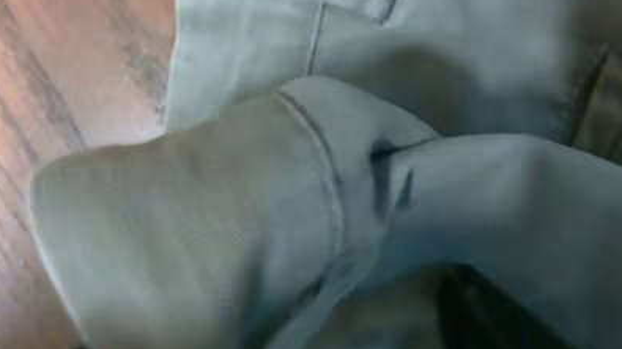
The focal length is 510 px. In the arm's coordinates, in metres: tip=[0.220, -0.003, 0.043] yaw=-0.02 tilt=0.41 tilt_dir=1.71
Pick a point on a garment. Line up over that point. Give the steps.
Garment: at (562, 35)
Where the gripper would land: (333, 215)
Offset right in the image ≈ 0.055 m
Offset up in the image ≈ 0.052 m
Image right, in the arm's axes = (cos(yaw), sin(yaw)) = (cos(-0.02), sin(-0.02)) = (1.000, -0.020)
Image up, in the arm's axes = (-sin(yaw), cos(yaw)) = (0.020, 1.000)
Move = offset right · image right + offset up · image up = 0.055 · (1.000, -0.020) + 0.052 · (0.020, 1.000) = (0.056, 0.051) m
Target = tip + move = (0.220, -0.003) + (0.056, 0.051) = (0.276, 0.048) m
Distance to move = √(0.056² + 0.051²) = 0.076 m
Lined up to begin with (within 0.02 m)? 0.076 ≥ 0.02, so no
